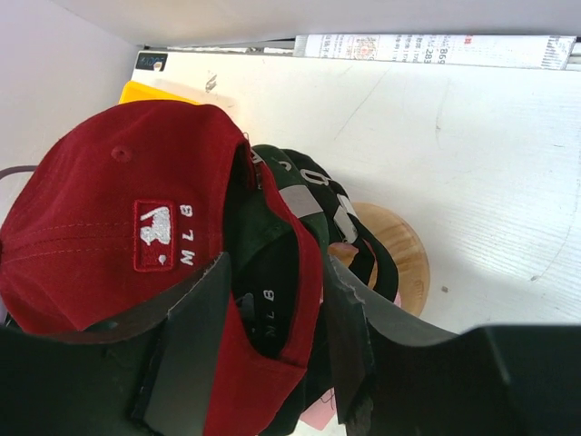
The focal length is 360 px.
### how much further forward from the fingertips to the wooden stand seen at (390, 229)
Only counting the approach direction, the wooden stand seen at (390, 229) is forward of the fingertip plane by 138 mm.

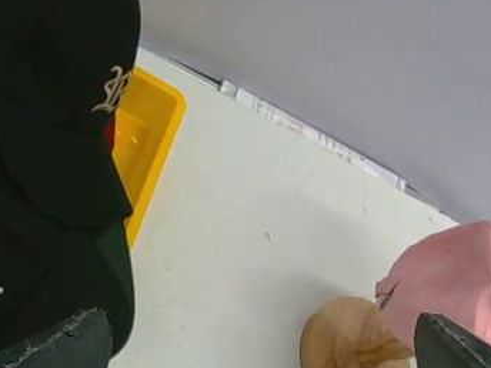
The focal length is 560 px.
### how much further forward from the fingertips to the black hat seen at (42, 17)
Only counting the approach direction, the black hat seen at (42, 17) is forward of the fingertip plane by 303 mm.

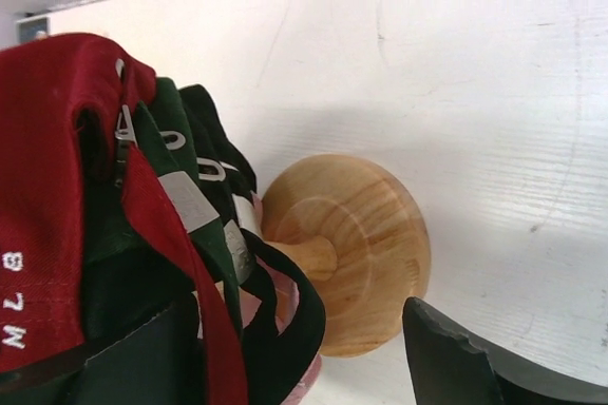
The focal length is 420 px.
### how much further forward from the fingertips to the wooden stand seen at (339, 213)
Only counting the approach direction, the wooden stand seen at (339, 213) is forward of the fingertip plane by 120 mm.

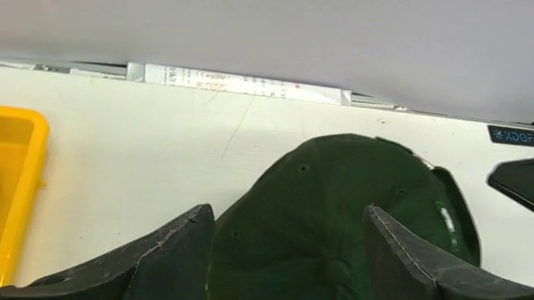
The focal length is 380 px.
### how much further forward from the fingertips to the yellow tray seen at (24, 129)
Only counting the approach direction, the yellow tray seen at (24, 129) is forward of the fingertip plane by 192 mm.

